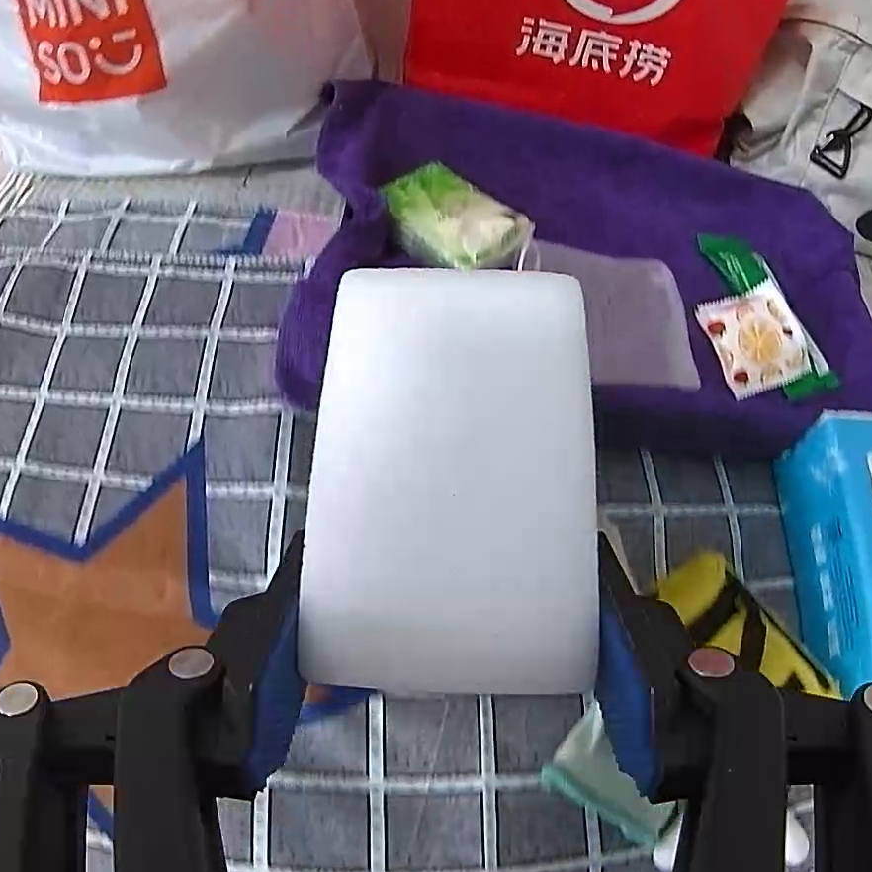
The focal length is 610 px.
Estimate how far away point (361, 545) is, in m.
0.091
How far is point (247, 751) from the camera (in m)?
0.065
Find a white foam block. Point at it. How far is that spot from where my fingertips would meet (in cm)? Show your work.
Where the fingertips would meet: pixel (448, 552), depth ≈ 13.1 cm
White foam block: pixel (450, 519), depth ≈ 9.2 cm
Forward = object depth - fingertip depth = 9.2 - 13.1 = -3.9 cm
Right of the fingertips ≈ 0.0 cm
Down from the fingertips ≈ -1.5 cm
Straight-line distance = √(forward² + right² + down²) = √((-3.9)² + 0.0² + (-1.5)²) = 4.2 cm
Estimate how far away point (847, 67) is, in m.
0.320
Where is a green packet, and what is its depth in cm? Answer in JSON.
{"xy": [445, 220], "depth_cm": 29.9}
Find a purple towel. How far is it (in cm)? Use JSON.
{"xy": [593, 189], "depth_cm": 37.5}
